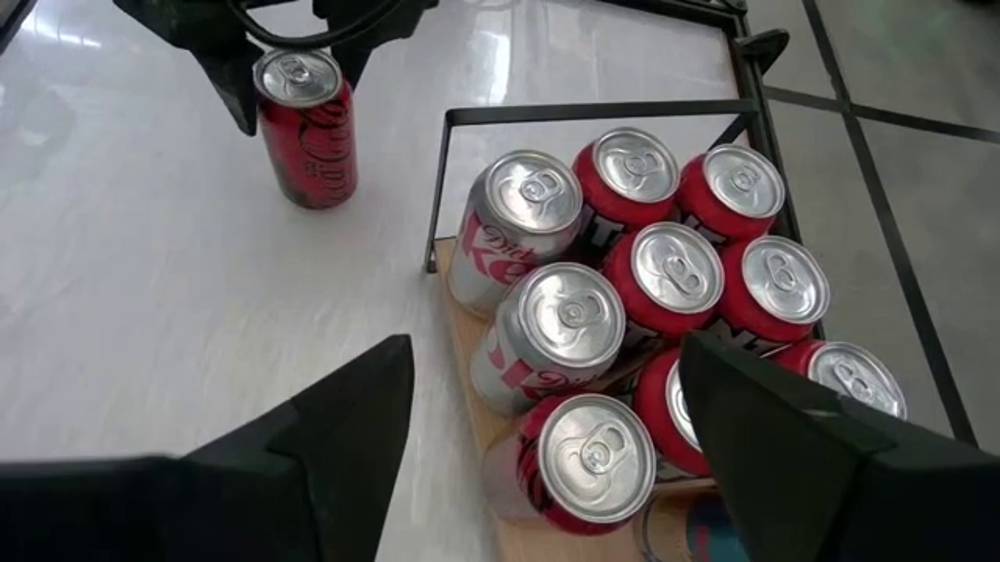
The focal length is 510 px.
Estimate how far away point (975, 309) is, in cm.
168.6
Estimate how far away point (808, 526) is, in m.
0.071
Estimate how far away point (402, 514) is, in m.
0.352
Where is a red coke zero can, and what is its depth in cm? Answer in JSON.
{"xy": [567, 467], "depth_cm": 21.9}
